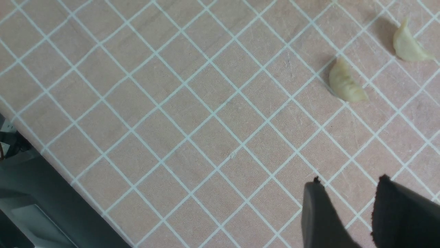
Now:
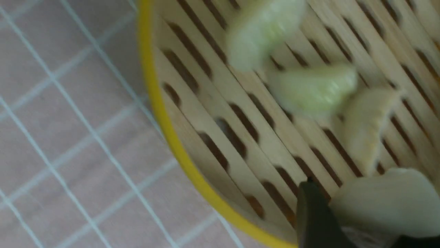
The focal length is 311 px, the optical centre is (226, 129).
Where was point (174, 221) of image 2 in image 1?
[255, 0]
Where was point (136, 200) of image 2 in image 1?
out of view
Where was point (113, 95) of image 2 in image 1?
out of view
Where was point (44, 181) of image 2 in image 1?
out of view
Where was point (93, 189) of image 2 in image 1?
out of view
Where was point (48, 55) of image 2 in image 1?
out of view
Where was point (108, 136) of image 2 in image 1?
out of view
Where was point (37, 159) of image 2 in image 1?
out of view
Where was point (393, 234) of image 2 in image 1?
on the gripper
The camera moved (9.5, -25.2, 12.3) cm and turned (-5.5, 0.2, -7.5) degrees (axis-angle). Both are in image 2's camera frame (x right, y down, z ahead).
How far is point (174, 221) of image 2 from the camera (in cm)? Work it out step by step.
Same point in image 1: (255, 0)
Lens distortion: small
Corrected for the turn = (255, 0) rotated by (5.5, -0.2, 7.5) degrees = (275, -31)
Shift in y = -31 - 221 = -252 px
Pixels from centre = -31 - 129 = -160 px
Depth = (focal length * move down - pixels from centre * move ahead) / shift = (311 * (-25.2) - (-160) * 12.3) / (-252) = (-7837.2 - (-1968)) / (-252) = -5869.2 / (-252) = 23.3 cm
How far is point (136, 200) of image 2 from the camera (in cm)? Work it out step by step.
Same point in image 1: out of view, so can't triangulate
Estimated depth ≈ 23.2 cm
